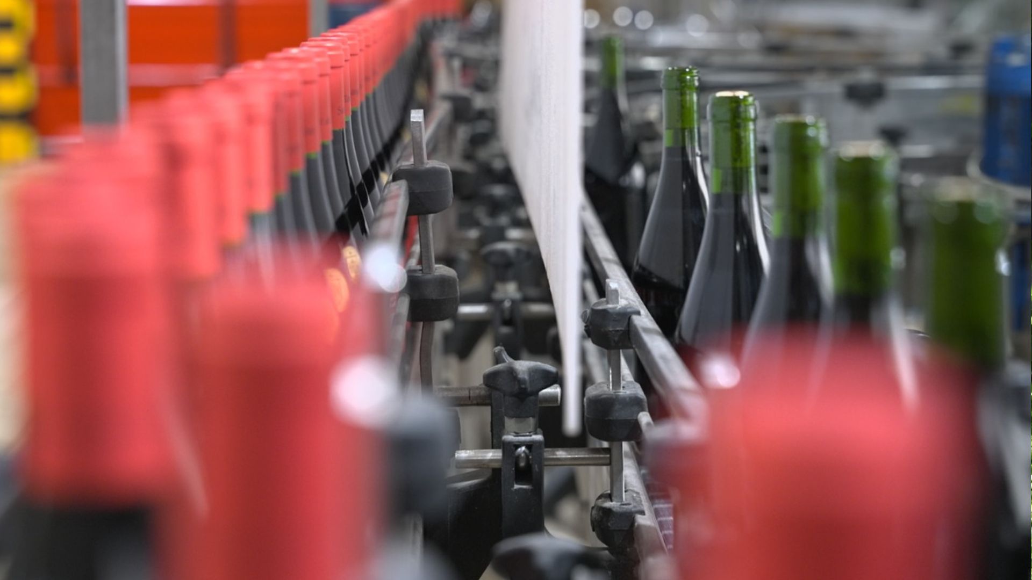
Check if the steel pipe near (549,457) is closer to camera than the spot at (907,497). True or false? false
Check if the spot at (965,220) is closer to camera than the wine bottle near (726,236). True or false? true
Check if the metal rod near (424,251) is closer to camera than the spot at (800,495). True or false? false
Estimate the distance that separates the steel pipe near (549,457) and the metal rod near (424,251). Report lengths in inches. The direct distance between the steel pipe near (549,457) and the metal rod near (424,251) works out to 5.8 inches.
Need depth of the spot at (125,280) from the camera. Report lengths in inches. The spot at (125,280) lies at roughly 28.4 inches from the camera.
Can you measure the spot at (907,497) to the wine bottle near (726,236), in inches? Taking depth into account, the spot at (907,497) and the wine bottle near (726,236) are 14.8 inches apart.
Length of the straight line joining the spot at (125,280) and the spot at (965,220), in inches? The 3D distance between the spot at (125,280) and the spot at (965,220) comes to 13.7 inches.
